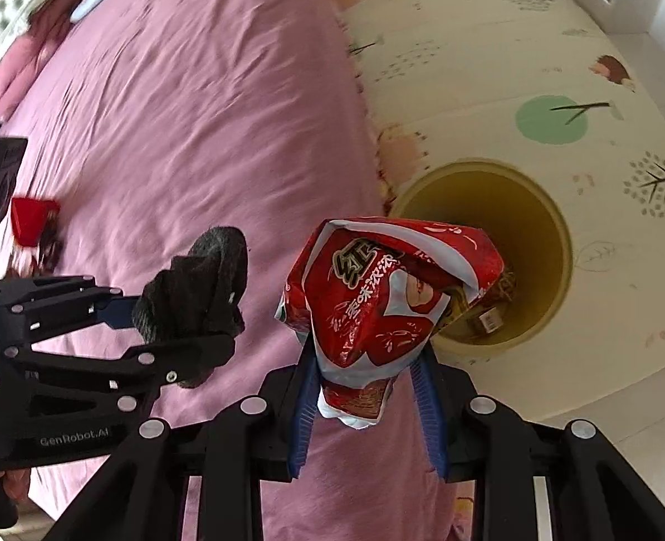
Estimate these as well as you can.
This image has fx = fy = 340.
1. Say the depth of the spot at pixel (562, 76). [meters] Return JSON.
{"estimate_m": 0.683}
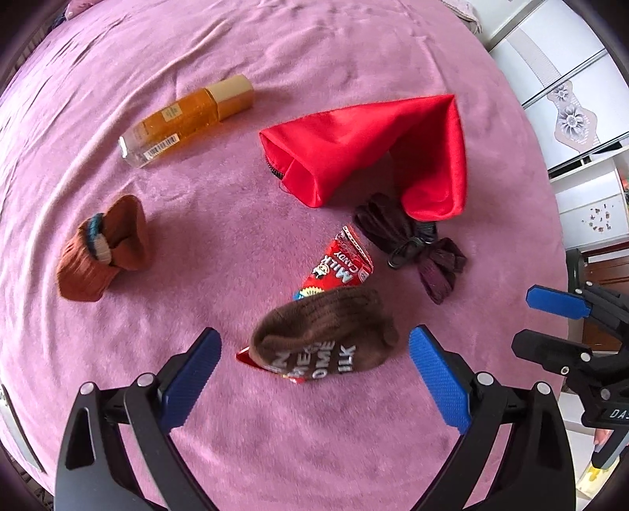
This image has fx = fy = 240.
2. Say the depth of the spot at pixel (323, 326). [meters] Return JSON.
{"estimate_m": 0.127}
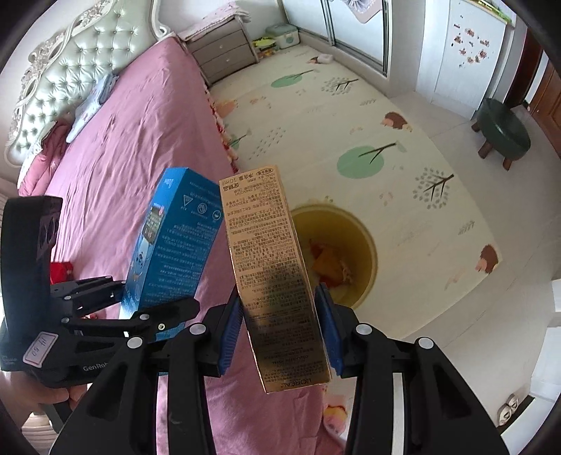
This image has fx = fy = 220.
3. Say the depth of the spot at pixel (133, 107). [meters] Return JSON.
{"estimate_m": 0.538}
